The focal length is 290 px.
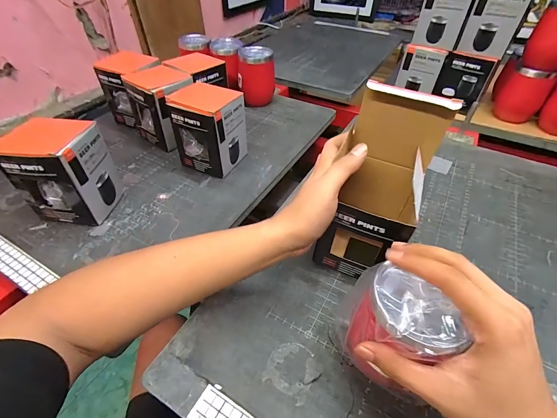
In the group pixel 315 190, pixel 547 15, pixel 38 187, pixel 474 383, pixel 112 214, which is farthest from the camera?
pixel 547 15

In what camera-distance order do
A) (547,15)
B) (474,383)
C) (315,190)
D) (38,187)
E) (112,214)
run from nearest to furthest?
(474,383), (315,190), (38,187), (112,214), (547,15)

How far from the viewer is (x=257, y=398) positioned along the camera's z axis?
280 mm

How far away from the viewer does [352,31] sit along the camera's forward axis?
1209 mm

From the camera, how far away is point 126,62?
0.60 m

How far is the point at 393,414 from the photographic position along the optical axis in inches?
10.71

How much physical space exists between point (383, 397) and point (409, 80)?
678 mm

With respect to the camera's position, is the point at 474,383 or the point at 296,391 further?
the point at 296,391

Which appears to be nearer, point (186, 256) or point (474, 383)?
point (474, 383)

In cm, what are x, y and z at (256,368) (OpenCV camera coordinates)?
(-2.2, 16.2, 29.8)

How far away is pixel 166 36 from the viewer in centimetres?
114.5

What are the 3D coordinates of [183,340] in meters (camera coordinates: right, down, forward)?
(-0.102, 0.141, 0.315)

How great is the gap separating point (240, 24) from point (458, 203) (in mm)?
1469

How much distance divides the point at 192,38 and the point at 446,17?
561 millimetres

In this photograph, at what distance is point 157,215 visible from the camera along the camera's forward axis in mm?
451

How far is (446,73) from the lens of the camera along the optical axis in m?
0.66

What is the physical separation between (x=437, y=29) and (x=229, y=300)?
689mm

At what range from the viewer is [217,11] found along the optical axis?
134.4 cm

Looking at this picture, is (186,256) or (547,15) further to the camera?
(547,15)

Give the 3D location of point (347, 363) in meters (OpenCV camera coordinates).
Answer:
(0.071, 0.159, 0.303)

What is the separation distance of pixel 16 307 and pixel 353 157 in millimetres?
336

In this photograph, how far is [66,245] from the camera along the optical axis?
0.41 metres

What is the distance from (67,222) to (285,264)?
32.5 centimetres
